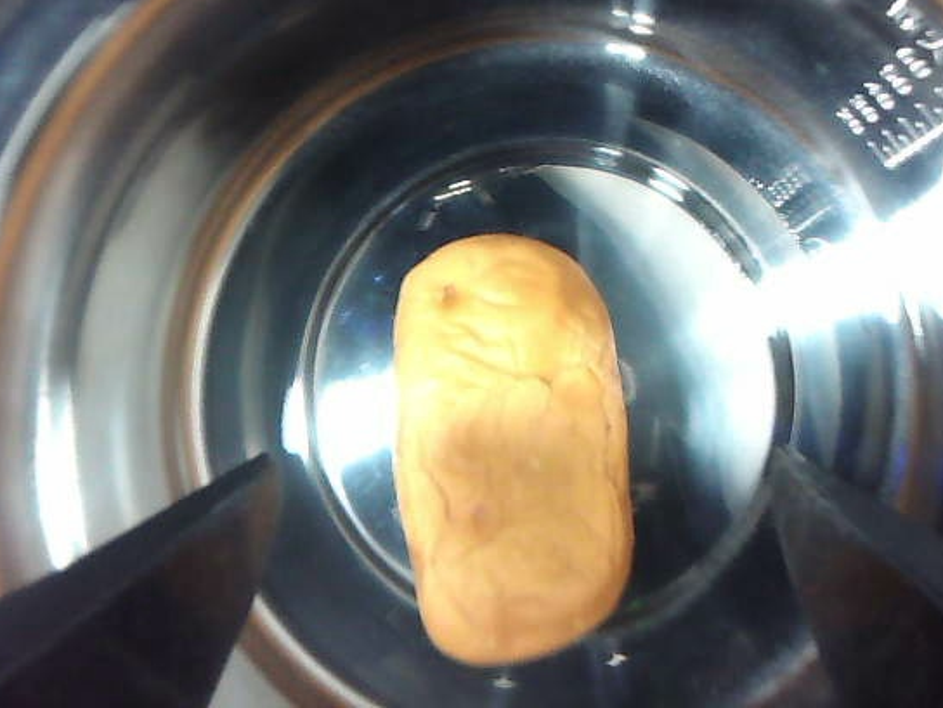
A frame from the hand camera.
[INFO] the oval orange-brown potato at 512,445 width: 2 in.
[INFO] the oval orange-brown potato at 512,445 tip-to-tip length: 3 in.
